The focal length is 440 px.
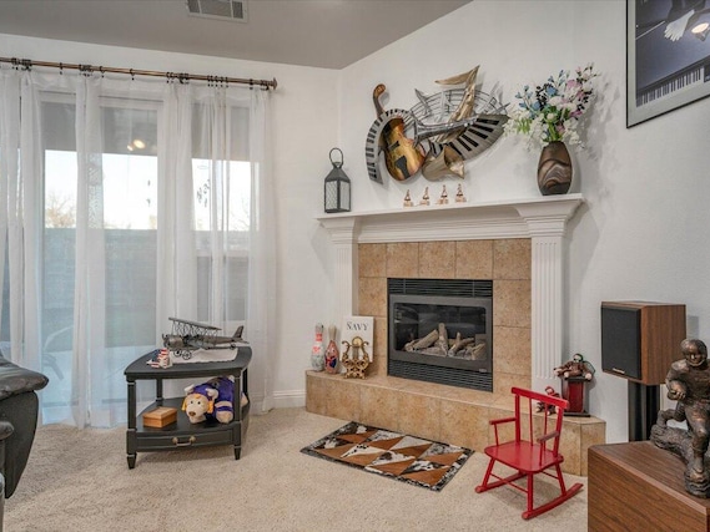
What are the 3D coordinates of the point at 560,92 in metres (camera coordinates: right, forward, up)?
(1.11, 2.33, 0.93)

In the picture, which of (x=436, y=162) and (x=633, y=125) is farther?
(x=436, y=162)

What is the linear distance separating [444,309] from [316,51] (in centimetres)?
218

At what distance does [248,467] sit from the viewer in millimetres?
2482

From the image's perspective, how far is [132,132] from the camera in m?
3.27

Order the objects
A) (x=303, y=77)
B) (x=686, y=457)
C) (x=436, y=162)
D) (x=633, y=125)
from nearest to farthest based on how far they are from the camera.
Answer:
(x=686, y=457) → (x=633, y=125) → (x=436, y=162) → (x=303, y=77)

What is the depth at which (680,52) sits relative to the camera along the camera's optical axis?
1854mm

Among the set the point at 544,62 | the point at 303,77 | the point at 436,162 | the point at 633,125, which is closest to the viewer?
the point at 633,125

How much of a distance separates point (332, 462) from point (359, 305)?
50.8 inches

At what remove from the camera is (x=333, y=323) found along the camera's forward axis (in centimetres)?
355

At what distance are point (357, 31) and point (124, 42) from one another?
1710 millimetres

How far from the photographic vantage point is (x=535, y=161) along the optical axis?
8.53 feet

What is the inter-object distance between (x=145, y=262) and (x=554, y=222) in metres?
2.81

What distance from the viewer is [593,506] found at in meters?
1.50

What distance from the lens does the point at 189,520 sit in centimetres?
199

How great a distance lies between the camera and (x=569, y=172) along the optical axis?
2340mm

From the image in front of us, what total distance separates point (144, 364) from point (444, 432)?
1.90m

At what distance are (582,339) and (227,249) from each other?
2492 millimetres

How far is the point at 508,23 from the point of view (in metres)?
2.69

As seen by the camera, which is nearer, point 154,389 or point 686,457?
point 686,457

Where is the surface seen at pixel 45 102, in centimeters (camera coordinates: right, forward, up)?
(-219, 317, 116)

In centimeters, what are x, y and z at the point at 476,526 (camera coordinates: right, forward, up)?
(52, 188, -112)
